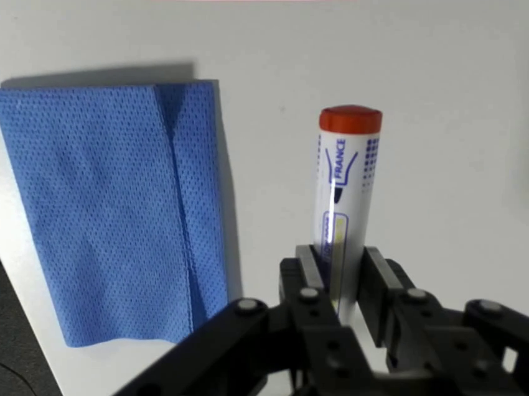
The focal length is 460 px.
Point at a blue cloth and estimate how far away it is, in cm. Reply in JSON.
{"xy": [112, 145], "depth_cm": 27.4}
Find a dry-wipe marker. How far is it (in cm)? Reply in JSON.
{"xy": [350, 123], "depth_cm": 13.5}
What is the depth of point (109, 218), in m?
0.301
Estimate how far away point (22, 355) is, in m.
1.545
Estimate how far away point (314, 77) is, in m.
0.257
